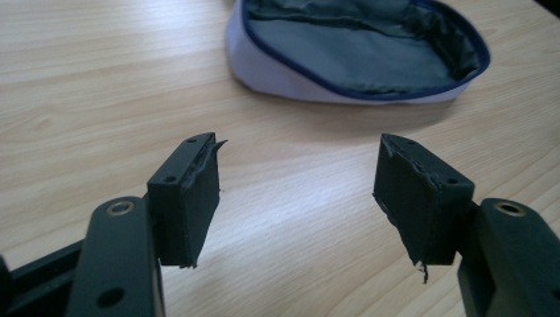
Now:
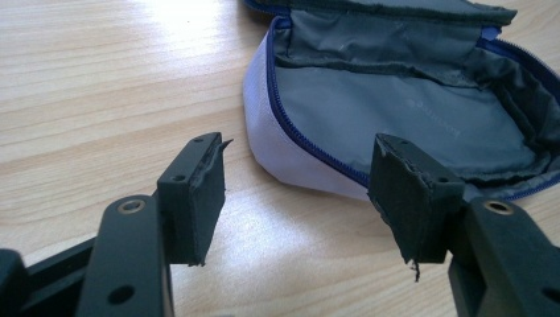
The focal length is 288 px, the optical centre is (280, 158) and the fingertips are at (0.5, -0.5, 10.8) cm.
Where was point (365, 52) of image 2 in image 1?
[321, 9]
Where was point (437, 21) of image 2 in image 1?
out of view
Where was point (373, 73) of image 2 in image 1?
[329, 25]
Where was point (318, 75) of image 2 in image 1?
[286, 27]
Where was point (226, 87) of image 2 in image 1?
[210, 36]
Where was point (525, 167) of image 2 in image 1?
[446, 88]
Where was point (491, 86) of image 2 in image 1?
[426, 37]
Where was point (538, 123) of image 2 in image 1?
[457, 58]
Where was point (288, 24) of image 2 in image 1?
out of view
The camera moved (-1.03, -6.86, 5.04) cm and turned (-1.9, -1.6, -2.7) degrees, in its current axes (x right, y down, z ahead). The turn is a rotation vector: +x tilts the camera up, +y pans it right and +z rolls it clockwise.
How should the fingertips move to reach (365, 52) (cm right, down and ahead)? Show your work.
In image 1: (321, 9)
Lens distortion: small
With the camera's turn undone = (321, 9) rotated by (1.9, 1.6, 2.7) degrees = (337, -2)
Disparity in y = -2 − 52 = -54 px
Pixels from centre = -2 − 158 = -160 px
Depth = (focal length × move down − pixels from centre × move ahead) ÷ disparity = (288 × (-6.86) − (-160) × 5.04) ÷ (-54) = (-1975.68 − (-806.4)) ÷ (-54) = -1169.28 ÷ (-54) = 21.7 cm
Right of the camera = (x − centre x) × depth ÷ focal length = (365 − 280) × 21.7 ÷ 288 = 6.4 cm
Down from the camera = (y − centre y) × depth ÷ focal length = (52 − 158) × 21.7 ÷ 288 = -8.0 cm
Offset = (right, down, depth) − fingertips = (6.4, -8.0, 21.7) − (0.5, -0.5, 10.8) = (5.9, -7.5, 10.9) cm
Would the fingertips close on that exact spot? no
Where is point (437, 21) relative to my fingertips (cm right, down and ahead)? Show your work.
In image 1: out of view, so can't triangulate
Estimated depth ≈ 21.6 cm
Right of the camera ≈ 12.0 cm
Down from the camera ≈ -10.4 cm
Offset = (right, down, depth) − fingertips = (12.0, -10.4, 21.6) − (0.5, -0.5, 10.8) = (11.5, -9.9, 10.8) cm
Would the fingertips close on that exact spot? no
